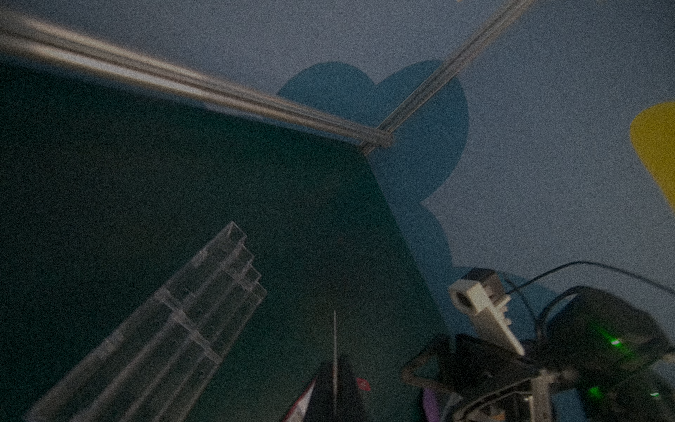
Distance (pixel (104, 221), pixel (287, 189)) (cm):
27.4
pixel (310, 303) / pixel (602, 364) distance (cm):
35.8
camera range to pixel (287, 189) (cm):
47.7
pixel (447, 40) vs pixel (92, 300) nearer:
pixel (92, 300)
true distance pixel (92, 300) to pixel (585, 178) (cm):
84.3
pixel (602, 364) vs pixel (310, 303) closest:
pixel (602, 364)
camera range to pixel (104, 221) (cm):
27.0
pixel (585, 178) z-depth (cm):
50.4
